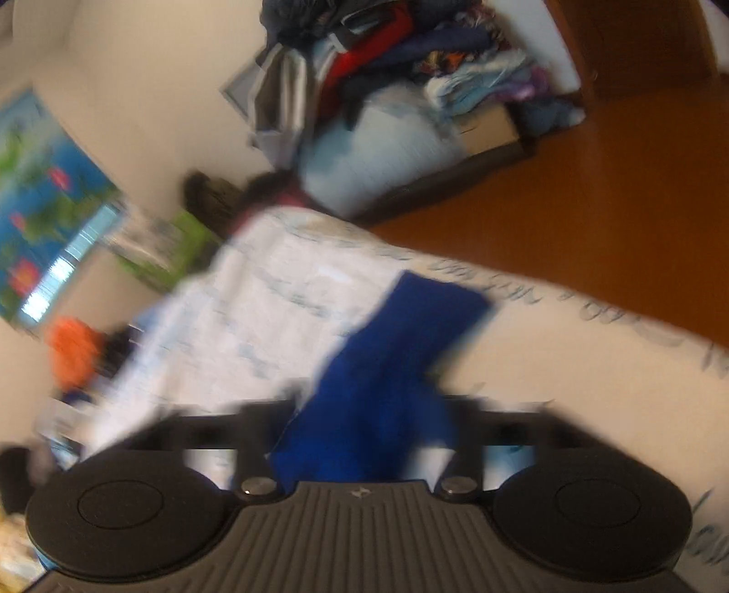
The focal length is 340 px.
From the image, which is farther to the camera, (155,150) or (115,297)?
(155,150)

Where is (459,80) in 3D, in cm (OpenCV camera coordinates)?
(33.4, -76.6, 93.6)

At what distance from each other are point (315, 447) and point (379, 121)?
3.975 ft

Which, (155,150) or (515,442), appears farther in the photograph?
(155,150)

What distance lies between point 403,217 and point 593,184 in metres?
0.784

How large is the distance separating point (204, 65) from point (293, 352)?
84.03 inches

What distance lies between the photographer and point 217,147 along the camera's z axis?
6.716 ft

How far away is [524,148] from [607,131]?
0.388 metres

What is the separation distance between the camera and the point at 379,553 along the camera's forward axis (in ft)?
0.134

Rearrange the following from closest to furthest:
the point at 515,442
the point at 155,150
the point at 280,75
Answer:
the point at 515,442
the point at 280,75
the point at 155,150

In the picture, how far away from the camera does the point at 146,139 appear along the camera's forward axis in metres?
2.054

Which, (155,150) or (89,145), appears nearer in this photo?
(89,145)

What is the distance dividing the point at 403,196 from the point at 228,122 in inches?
54.79

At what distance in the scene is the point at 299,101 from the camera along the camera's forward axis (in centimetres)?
103.8

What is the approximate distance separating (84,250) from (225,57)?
1.519 metres

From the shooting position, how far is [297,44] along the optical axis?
0.960 m

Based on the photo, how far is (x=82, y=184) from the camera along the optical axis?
5.447ft

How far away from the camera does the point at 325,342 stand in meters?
0.230

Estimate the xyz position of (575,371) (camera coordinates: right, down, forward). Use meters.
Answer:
(0.086, 0.026, 0.116)

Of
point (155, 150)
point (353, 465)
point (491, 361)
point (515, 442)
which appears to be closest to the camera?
point (515, 442)

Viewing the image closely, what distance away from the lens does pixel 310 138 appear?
1.163 meters

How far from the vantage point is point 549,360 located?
0.126 metres

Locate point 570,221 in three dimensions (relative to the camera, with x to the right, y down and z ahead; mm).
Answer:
(624, -253, 857)
